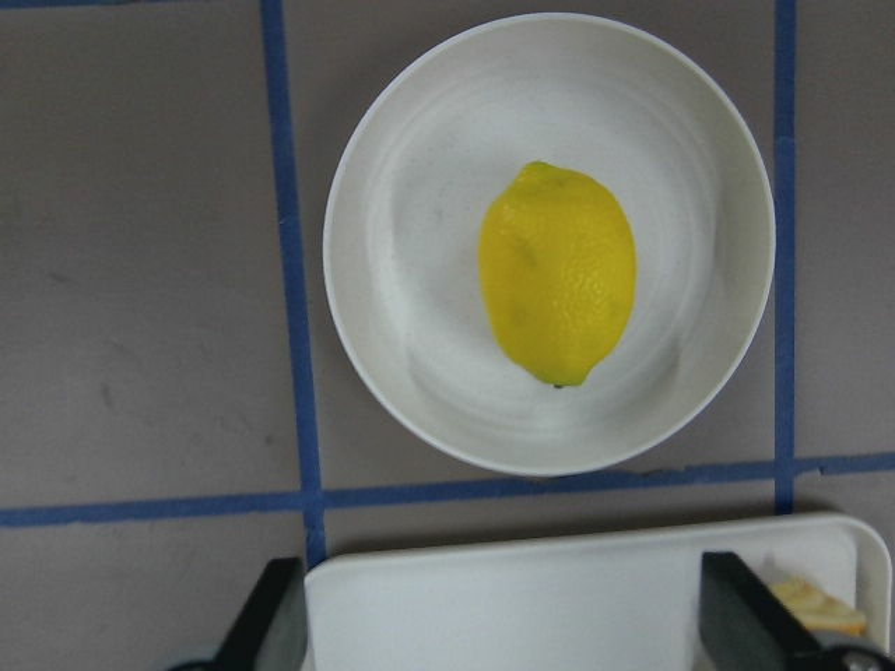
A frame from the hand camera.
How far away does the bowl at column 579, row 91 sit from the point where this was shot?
~292 mm
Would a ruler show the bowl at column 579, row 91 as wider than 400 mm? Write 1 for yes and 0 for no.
0
